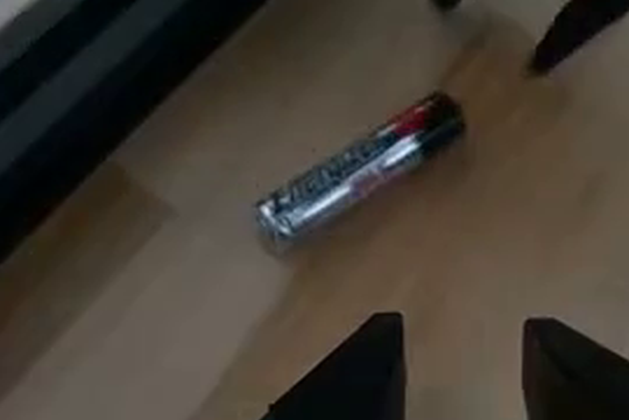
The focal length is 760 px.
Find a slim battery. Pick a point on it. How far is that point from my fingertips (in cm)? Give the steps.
Where the fingertips would meet: pixel (461, 348), depth ≈ 11.0 cm
Slim battery: pixel (359, 176), depth ≈ 13.3 cm
Ahead = object depth - fingertip depth = 13.3 - 11.0 = 2.3 cm
Right of the fingertips ≈ -1.6 cm
Down from the fingertips ≈ -2.6 cm
Distance = sqrt(ahead^2 + right^2 + down^2) = sqrt(2.3^2 + (-1.6)^2 + (-2.6)^2) = 3.8 cm
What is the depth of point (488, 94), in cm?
15.1
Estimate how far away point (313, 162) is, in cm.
13.9
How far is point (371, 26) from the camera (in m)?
0.15
